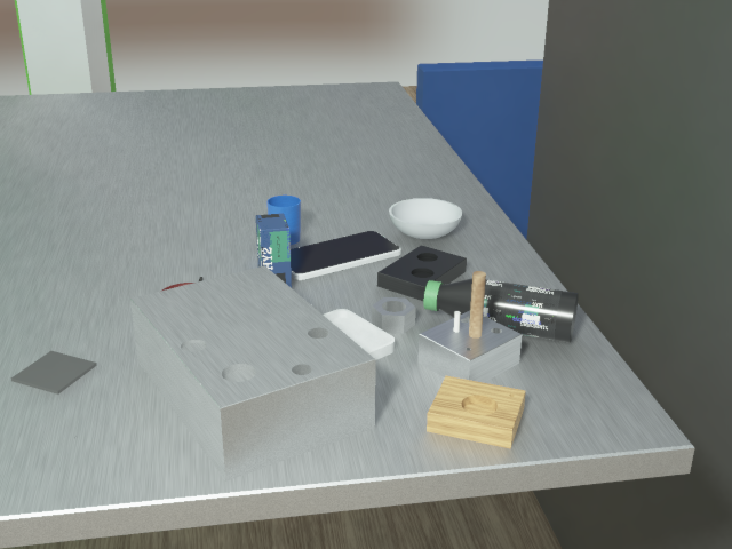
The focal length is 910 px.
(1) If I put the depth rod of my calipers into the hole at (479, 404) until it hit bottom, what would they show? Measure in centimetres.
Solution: 0.9 centimeters
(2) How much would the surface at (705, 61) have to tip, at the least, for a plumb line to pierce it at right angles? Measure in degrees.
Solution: 90 deg
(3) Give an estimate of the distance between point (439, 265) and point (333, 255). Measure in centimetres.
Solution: 12.9 centimeters
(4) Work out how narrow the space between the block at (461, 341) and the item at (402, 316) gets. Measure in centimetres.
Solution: 4.9 centimeters
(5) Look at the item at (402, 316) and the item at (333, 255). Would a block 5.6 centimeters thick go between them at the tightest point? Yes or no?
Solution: yes
